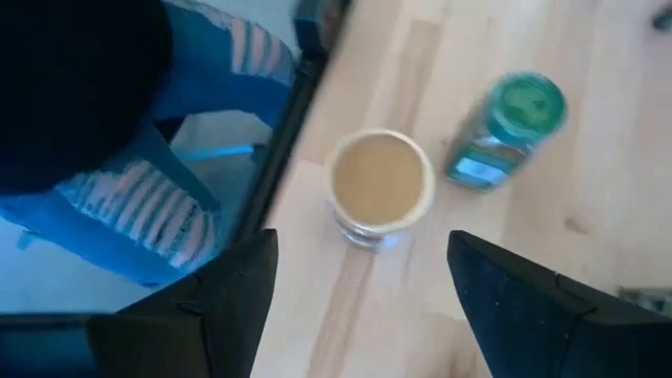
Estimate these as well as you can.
Prompt: Packing a shelf left to right in the order shown in the photo, does the green-lidded spice jar @ (504,132) go in before or after the tan-lidded jar @ (380,184)?
Response: after

Prompt: Starting at the green-lidded spice jar @ (504,132) and applying the offset to the tan-lidded jar @ (380,184) twice, on which side of the tan-lidded jar @ (380,184) do you land, left or right?
Response: left

